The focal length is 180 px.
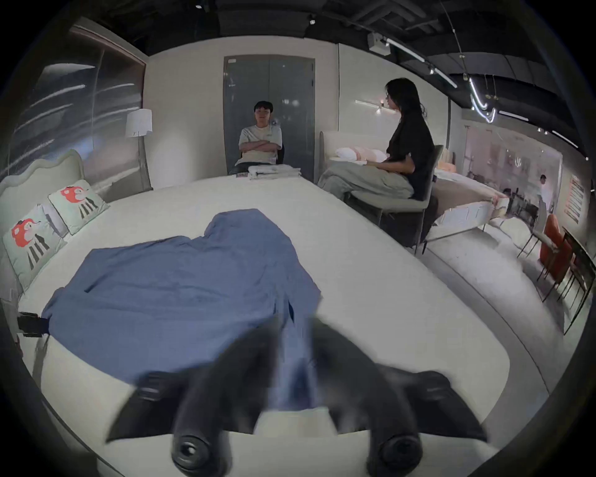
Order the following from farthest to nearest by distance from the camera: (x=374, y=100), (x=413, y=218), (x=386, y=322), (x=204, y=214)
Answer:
(x=374, y=100), (x=413, y=218), (x=204, y=214), (x=386, y=322)

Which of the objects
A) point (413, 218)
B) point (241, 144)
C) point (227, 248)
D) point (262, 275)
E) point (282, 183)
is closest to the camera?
point (262, 275)

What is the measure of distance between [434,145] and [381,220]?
0.60m

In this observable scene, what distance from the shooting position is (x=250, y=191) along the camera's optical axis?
738 millimetres

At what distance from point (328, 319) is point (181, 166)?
9.844 feet

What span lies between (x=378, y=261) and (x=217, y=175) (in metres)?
2.81

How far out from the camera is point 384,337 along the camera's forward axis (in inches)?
7.38

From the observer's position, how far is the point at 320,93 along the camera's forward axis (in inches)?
87.35

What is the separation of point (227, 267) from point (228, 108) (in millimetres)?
2807

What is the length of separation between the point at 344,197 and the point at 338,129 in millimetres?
2189

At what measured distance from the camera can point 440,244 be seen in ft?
4.33

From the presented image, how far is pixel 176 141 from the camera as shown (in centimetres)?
199.4

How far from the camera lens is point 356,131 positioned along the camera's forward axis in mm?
2681

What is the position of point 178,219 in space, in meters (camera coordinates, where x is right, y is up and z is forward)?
(-0.396, 0.068, 0.497)

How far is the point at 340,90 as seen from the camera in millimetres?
2240

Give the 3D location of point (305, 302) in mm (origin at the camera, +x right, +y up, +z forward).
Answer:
(10, -87, 234)

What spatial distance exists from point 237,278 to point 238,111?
2812 mm

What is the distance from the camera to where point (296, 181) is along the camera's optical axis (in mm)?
898

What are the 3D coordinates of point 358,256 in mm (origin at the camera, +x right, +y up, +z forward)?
(119, -34, 335)

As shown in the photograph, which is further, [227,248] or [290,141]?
[290,141]

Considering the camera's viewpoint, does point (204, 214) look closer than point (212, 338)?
No

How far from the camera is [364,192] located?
39.57 inches

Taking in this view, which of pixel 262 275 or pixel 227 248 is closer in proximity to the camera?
pixel 262 275
